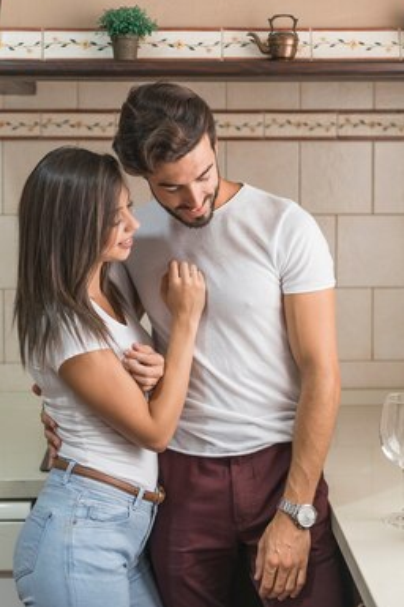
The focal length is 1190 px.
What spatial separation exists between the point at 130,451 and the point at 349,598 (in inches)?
20.9

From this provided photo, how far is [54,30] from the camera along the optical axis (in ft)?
8.65

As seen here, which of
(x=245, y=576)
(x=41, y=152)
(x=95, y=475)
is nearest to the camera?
(x=95, y=475)

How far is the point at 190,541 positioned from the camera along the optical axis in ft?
7.18

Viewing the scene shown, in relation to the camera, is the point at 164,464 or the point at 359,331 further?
the point at 359,331

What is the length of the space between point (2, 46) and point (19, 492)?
3.23 feet

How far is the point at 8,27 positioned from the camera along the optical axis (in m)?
2.64

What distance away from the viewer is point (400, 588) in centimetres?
168

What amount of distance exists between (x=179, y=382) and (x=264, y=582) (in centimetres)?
39

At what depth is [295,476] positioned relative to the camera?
209cm

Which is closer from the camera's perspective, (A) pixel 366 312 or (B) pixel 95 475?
(B) pixel 95 475

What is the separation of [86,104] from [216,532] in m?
1.27

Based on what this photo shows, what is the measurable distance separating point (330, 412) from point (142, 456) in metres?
0.34

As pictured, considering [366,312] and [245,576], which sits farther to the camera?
[366,312]

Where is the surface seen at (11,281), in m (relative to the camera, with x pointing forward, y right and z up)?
(3.07, -0.49, 0.06)

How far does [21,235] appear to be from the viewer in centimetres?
201

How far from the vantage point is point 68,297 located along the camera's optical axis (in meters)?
1.95

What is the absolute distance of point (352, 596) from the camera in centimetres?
224

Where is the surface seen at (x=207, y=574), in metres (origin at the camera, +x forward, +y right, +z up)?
(2.22, 0.01, -0.51)

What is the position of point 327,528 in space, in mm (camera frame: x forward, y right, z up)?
(2170, 229, -412)

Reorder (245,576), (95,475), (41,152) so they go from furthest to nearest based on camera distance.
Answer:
(41,152)
(245,576)
(95,475)

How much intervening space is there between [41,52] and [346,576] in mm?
1300

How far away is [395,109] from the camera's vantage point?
302 cm
